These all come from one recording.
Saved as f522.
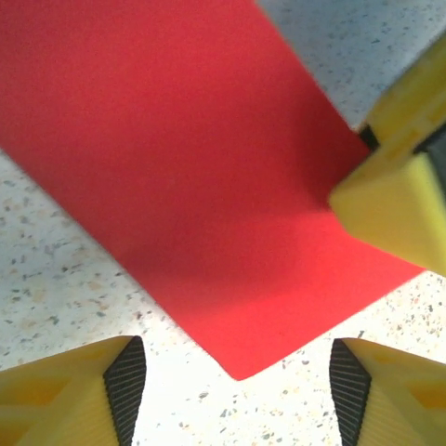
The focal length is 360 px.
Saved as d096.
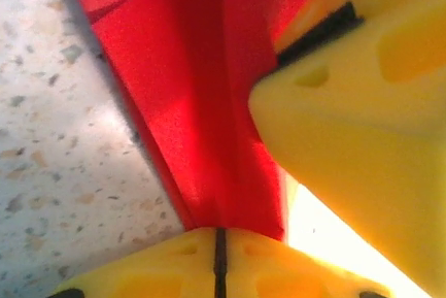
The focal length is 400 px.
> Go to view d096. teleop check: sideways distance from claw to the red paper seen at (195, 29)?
Left 0.5 cm
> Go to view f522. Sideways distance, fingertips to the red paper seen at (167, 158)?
Left 2.5 cm
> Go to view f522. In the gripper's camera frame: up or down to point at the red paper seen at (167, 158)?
Up
